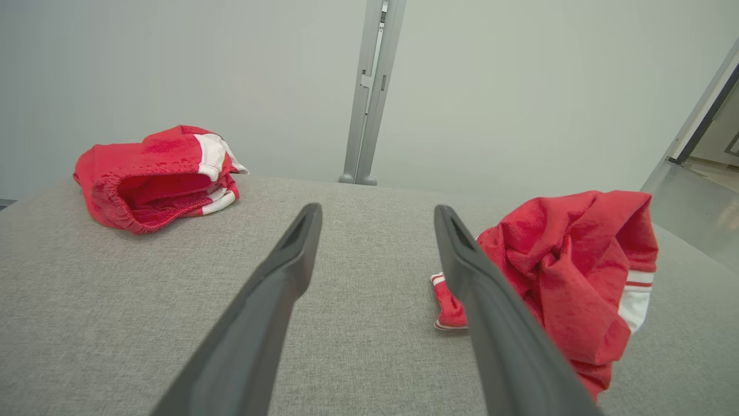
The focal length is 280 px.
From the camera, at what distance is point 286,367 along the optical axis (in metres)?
0.186

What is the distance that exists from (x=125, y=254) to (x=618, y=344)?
396 millimetres

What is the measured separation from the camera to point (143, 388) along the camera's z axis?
161 millimetres

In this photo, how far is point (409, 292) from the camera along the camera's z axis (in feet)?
0.842

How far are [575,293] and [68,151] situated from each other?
3.195 feet

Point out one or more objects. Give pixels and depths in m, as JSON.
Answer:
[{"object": "garment", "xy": [577, 271], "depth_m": 0.190}]

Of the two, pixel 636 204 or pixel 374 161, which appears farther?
pixel 374 161

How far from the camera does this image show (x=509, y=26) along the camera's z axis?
0.625 m

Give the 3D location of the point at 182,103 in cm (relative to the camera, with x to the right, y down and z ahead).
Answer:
(-41.7, -21.4, 61.7)

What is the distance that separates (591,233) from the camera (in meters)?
0.206

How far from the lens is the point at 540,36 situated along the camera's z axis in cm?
64.2

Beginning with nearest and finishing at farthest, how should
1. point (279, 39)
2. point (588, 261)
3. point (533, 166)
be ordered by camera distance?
point (588, 261), point (279, 39), point (533, 166)

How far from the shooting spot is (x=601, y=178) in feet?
2.883

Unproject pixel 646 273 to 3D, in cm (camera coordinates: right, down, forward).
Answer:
(23.6, 6.3, 22.9)

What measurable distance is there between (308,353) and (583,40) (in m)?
0.883

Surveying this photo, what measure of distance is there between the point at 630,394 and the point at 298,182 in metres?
0.416

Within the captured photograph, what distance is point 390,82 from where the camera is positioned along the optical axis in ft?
2.145

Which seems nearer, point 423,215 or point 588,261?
point 588,261
